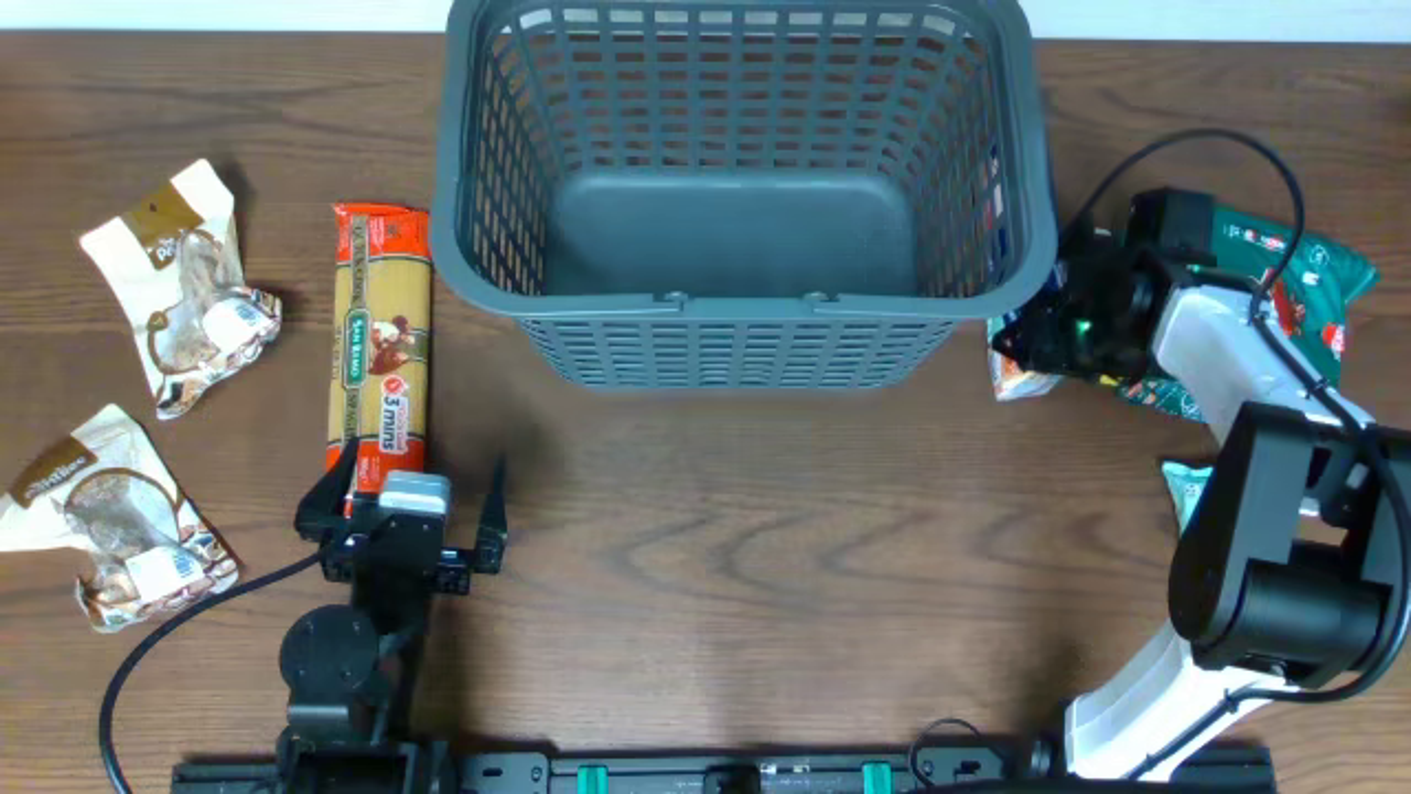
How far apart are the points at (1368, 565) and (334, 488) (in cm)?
61.5
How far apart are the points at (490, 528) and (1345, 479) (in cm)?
52.0
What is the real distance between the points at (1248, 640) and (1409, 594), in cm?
7.5
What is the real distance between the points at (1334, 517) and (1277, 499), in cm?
6.8
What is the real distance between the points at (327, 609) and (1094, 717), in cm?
49.1
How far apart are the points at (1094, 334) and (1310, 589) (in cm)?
34.7
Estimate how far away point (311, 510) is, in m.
0.68
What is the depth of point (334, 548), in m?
0.68
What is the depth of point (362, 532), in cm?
68.4
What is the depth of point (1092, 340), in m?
0.80
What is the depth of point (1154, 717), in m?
0.59
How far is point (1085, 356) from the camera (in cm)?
82.1
